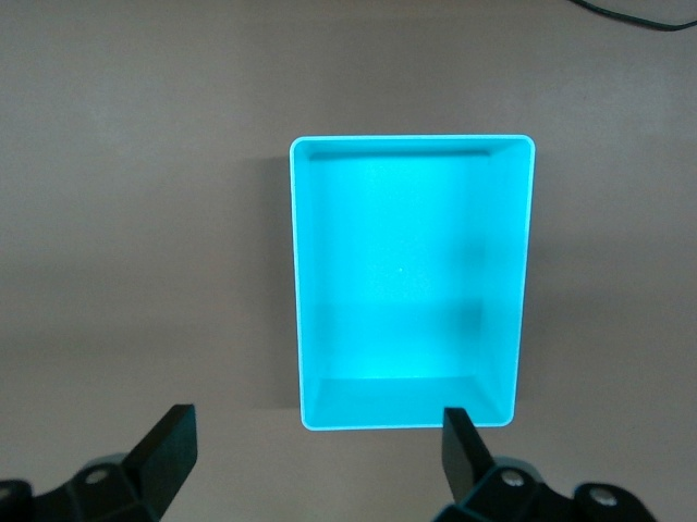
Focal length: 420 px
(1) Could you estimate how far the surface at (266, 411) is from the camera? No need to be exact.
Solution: 54 centimeters
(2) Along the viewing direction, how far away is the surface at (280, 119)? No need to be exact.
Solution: 47 centimeters
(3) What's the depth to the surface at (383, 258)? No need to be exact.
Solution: 50 centimeters
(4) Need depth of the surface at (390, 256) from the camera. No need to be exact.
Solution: 50 centimeters
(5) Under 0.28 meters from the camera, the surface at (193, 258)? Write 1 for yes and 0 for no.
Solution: 0
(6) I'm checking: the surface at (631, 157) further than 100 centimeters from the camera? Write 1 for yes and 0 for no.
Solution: 0
